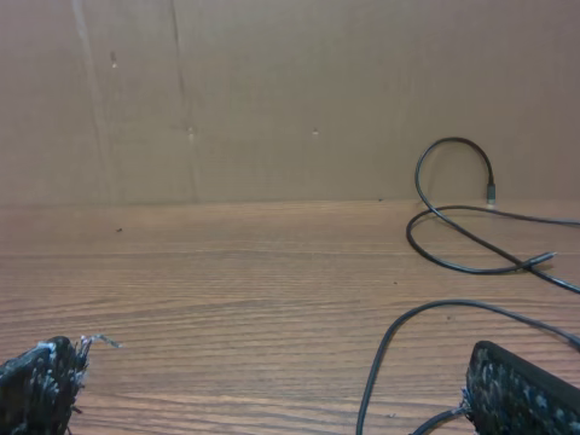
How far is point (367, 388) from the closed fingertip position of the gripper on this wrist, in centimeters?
24.2

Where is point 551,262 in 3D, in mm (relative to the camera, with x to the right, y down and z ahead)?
(302, 52, 457)

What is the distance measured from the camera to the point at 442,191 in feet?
2.047

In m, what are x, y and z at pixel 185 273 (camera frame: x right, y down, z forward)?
(-0.123, 0.066, 0.460)

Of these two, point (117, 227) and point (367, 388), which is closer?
point (367, 388)

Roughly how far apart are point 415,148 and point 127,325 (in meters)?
0.462

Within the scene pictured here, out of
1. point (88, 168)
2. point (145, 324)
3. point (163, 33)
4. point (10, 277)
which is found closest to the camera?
point (145, 324)

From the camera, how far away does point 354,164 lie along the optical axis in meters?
0.611

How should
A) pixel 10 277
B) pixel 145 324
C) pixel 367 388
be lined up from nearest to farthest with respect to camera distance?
pixel 367 388
pixel 145 324
pixel 10 277

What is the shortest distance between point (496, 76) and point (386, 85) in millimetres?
152

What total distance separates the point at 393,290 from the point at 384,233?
0.420ft

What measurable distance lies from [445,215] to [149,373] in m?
0.446

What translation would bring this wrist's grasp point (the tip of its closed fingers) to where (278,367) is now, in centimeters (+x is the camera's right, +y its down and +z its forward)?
(-0.7, 9.2, 23.4)

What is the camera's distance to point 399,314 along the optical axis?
385 millimetres

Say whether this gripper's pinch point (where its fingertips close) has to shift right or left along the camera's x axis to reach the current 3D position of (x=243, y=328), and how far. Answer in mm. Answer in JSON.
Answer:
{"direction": "left", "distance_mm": 42}

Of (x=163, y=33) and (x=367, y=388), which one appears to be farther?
(x=163, y=33)

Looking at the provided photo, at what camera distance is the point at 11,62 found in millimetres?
564

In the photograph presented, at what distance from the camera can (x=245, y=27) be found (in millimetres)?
535

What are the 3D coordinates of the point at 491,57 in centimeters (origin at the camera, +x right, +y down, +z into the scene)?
(27.6, -22.0, 54.1)

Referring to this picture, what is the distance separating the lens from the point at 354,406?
0.963 ft

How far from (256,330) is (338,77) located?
0.373 metres

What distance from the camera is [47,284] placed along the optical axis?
17.65 inches

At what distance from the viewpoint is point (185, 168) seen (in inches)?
24.58

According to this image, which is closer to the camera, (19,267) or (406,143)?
(19,267)

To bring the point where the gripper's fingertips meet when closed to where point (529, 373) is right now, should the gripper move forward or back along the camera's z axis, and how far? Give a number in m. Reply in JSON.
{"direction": "back", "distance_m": 0.017}

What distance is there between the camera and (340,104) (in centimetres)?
57.4

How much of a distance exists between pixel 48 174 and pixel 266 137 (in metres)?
0.370
